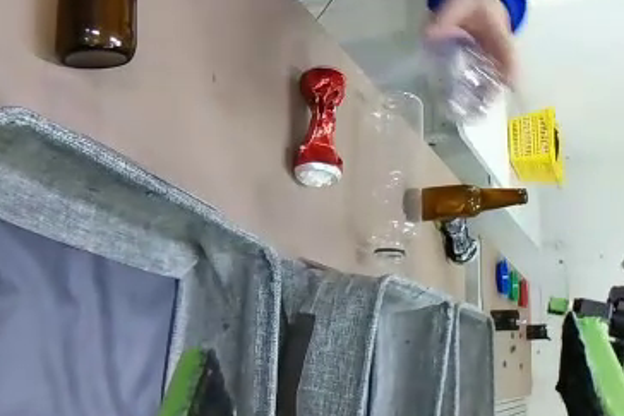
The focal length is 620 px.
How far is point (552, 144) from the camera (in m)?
2.48
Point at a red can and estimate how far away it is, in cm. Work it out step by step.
Location: (321, 124)
Opposite edges: (315, 187), (320, 68)
Span in the image = sqrt((320 - 315)^2 + (187 - 68)^2) = 119 px
Real span ≈ 13.0 cm
Distance from the camera = focal length * real span / span in the image = 620 * 13.0 / 119 = 67.7 cm
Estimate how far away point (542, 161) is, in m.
2.49
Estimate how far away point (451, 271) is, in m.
1.19
